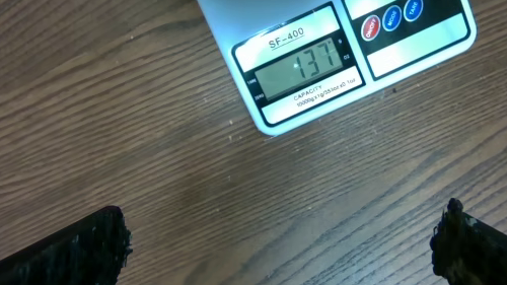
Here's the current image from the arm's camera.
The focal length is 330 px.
Q: Compute the distance from the fingertips to the display at column 310, row 63.
A: Around 127 mm, I'd say.
Q: How much further along its pointing direction must the tool tip go to reach the level of the white scale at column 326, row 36?
A: I'd say 132 mm.
Q: How big is the sideways gap from the hand to the white scale, and which way?
A: Best guess: 24 mm to the right.
Q: Which way in the onboard image, up or down, gets the tool pointing at the white scale?
A: Direction: up.
